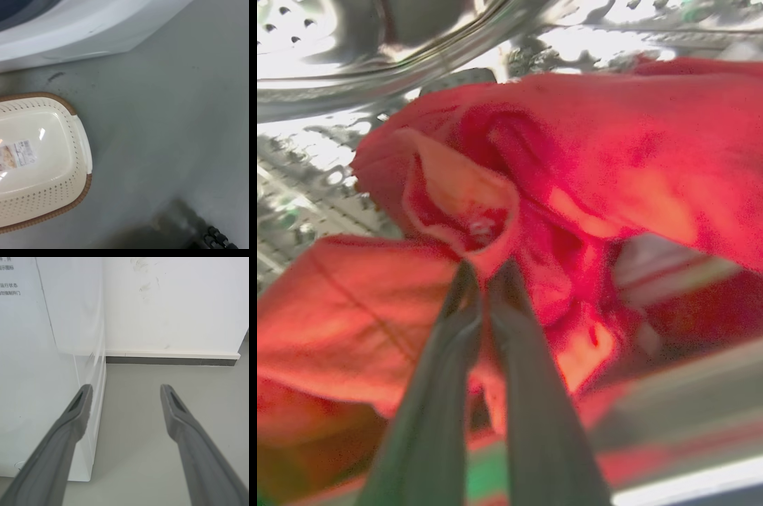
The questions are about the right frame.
What's the distance from my viewpoint to pixel (443,34)?
0.263 metres
Give the depth of pixel (481,30) relative to the camera.
0.270 metres
What distance is pixel (421,73) from the camera at?
0.265 metres
